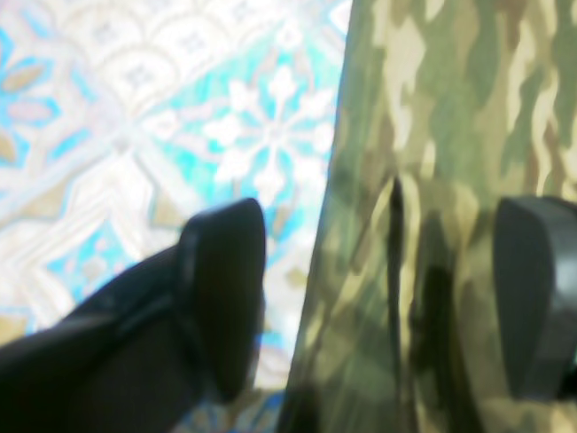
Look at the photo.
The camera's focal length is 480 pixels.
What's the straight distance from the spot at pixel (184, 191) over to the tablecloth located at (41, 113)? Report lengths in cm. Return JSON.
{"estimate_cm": 7.7}
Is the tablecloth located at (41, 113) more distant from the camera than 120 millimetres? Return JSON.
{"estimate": true}
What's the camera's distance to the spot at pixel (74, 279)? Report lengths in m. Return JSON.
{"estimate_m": 0.207}
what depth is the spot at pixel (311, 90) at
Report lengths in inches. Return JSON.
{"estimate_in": 8.9}
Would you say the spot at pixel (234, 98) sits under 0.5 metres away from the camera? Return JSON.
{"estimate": true}
